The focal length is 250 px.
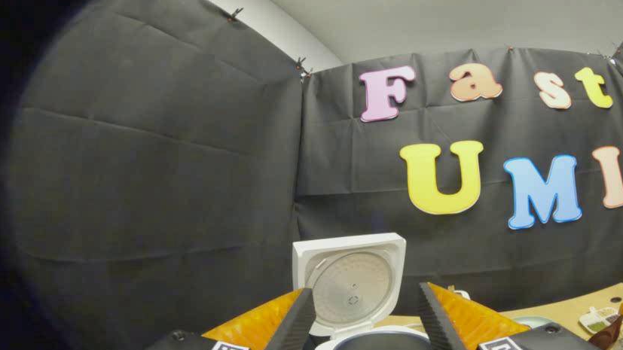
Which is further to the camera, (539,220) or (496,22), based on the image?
(496,22)

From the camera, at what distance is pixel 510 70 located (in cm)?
74.2

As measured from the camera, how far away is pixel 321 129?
1257 mm

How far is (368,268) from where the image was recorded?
1.525 feet

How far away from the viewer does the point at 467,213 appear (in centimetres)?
76.2

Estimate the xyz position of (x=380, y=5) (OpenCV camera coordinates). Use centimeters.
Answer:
(58.1, -199.7, 181.5)

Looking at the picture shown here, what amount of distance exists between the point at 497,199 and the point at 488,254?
24.7cm

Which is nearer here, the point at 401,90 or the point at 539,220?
the point at 539,220

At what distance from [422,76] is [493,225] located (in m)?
0.86

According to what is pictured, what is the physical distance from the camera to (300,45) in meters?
2.31

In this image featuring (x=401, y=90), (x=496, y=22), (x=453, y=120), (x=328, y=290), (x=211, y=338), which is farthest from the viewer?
(x=496, y=22)

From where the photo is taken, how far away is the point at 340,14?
207.6cm

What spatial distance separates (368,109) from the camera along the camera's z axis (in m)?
1.14

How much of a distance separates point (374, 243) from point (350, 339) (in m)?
0.27

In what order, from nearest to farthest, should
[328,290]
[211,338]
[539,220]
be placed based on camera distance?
[211,338], [328,290], [539,220]

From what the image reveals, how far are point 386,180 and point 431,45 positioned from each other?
7.760 ft

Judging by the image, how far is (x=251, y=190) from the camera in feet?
3.28

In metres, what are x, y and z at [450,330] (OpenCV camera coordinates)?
(0.056, 0.078, 0.071)

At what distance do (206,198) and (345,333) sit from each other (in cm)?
65.7

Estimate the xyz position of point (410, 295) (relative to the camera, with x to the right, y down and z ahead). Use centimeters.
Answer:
(37.6, 55.9, 79.8)

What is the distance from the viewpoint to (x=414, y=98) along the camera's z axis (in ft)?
3.30

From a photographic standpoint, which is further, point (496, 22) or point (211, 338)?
point (496, 22)

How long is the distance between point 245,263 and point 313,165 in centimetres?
62.0
